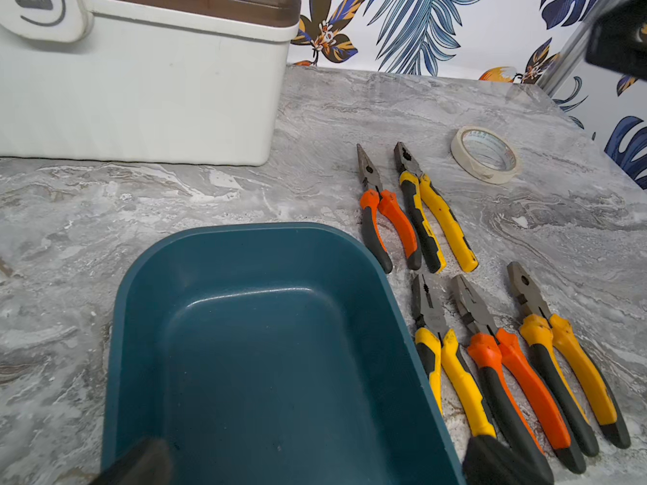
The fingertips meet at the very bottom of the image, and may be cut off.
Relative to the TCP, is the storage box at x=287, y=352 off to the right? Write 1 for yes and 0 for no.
0
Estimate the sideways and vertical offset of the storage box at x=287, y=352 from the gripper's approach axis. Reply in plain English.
The gripper should go 1 inch to the left and 3 inches down.
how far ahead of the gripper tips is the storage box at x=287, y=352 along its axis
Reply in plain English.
I'd say 5 inches.
